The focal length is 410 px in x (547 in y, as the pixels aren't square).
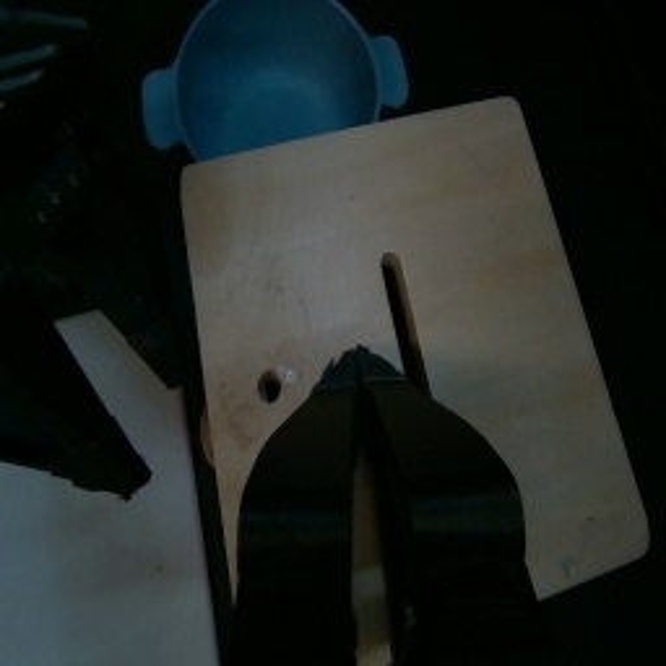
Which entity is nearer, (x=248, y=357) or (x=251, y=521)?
(x=251, y=521)

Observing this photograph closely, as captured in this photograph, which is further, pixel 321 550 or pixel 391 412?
pixel 391 412

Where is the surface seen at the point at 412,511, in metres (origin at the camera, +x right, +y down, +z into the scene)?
(0.015, 0.024, 0.073)

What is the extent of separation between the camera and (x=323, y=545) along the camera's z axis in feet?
0.23

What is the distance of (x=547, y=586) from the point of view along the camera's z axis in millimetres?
144

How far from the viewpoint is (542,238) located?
0.17 meters

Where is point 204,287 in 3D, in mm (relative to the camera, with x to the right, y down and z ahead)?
(-46, -13, 148)

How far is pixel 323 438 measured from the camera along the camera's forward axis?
90mm

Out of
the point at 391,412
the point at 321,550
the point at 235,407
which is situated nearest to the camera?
the point at 321,550

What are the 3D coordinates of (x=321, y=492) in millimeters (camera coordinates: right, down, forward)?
(-2, 22, 74)

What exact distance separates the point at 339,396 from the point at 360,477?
0.03m

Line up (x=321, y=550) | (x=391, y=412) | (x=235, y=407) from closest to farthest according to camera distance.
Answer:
1. (x=321, y=550)
2. (x=391, y=412)
3. (x=235, y=407)

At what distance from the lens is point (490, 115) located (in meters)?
0.17

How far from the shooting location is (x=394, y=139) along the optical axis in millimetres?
167

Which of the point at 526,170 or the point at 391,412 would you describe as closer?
the point at 391,412

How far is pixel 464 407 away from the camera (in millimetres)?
151

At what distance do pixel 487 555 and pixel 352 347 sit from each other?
0.279 ft

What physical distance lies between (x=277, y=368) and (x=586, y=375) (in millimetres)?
121

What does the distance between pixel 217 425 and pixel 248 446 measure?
0.01m

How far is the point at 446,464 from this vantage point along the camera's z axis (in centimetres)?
7.9

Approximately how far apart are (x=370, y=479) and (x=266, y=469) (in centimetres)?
5.5

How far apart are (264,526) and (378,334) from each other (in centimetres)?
8.9

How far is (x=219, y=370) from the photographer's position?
144 mm
